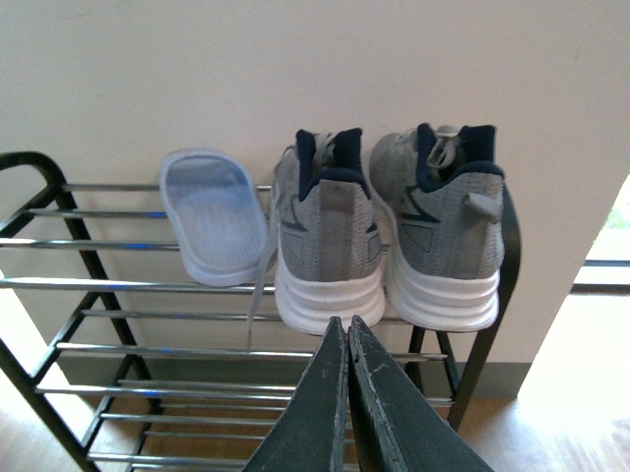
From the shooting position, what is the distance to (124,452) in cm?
71.6

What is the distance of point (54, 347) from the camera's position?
1.624 ft

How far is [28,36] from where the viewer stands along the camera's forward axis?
406 millimetres

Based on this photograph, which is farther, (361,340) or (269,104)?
(269,104)

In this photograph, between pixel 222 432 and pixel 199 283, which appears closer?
pixel 199 283

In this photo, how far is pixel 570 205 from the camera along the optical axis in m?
0.511

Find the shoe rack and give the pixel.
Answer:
(118, 285)

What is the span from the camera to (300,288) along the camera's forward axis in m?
0.252

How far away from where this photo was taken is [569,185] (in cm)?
49.4

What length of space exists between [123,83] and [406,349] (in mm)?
604

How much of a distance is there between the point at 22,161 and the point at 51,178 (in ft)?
0.132

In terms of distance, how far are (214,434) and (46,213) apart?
502 millimetres

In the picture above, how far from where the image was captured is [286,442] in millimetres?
60

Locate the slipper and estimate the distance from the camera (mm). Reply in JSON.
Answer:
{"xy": [213, 221], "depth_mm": 375}

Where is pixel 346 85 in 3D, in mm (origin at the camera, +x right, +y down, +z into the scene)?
(34, -172, 431)

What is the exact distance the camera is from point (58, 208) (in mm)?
486

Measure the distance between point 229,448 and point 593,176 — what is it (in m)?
0.730

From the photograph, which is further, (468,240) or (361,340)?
(468,240)

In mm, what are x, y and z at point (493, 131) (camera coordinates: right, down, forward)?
(125, -77, 274)
